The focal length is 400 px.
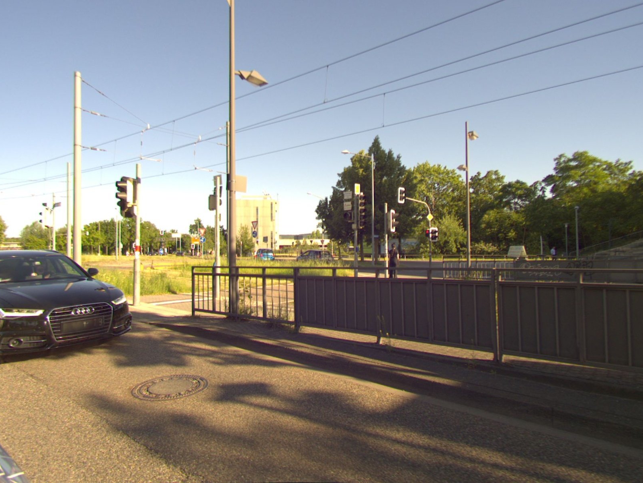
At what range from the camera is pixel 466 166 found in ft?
55.3

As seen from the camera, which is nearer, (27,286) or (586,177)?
(27,286)

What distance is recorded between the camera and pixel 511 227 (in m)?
64.2

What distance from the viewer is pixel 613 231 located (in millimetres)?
55534

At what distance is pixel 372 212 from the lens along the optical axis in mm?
35772

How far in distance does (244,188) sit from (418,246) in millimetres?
61570

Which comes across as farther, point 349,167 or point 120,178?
point 349,167

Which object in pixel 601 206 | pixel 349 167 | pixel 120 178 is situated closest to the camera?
pixel 120 178

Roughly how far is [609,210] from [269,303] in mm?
61389

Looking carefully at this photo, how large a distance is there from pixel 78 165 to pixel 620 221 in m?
62.3

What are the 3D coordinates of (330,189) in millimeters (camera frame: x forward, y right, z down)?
(50977, 1039, -6417)

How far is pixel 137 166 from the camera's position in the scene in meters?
9.75

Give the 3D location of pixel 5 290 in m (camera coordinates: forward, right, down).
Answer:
(5.75, -4.72, 0.71)

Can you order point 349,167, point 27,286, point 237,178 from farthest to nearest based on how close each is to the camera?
point 349,167, point 237,178, point 27,286

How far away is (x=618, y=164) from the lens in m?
64.4

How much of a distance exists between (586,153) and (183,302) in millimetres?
67546

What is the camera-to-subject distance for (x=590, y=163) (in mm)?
61580

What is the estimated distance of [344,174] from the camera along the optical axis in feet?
162

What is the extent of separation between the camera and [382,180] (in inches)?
1707

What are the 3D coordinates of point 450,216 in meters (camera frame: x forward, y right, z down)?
(76.43, 24.12, -4.55)

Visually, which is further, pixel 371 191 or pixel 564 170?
pixel 564 170

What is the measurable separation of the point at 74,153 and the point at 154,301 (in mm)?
9800

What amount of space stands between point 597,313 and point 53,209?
74.6 feet
